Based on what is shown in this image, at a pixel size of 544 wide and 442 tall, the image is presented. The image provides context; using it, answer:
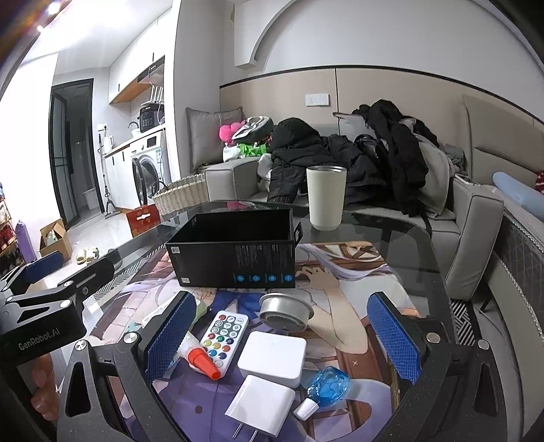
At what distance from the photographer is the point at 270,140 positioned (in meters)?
1.273

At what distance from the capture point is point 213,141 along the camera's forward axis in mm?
1383

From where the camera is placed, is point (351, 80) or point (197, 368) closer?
point (197, 368)

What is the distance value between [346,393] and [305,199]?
2.743ft

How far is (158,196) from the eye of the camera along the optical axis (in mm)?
1105

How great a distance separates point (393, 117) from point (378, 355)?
1.084m

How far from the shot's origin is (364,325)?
0.210 meters

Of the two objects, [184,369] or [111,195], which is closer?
[184,369]

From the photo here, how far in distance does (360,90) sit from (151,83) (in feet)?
6.659

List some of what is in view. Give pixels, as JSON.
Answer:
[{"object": "glass table", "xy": [401, 245]}]

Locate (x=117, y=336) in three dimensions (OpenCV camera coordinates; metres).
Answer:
(-0.214, 0.131, 0.185)

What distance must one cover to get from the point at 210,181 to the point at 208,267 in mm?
791

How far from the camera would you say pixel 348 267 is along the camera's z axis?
1.039 feet

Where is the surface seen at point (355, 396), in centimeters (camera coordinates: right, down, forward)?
(6.4, 14.1, 13.4)

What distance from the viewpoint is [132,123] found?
207.1 centimetres

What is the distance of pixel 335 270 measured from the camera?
0.310 meters

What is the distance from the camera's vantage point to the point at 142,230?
51.64 inches

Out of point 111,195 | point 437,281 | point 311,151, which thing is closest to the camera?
point 437,281
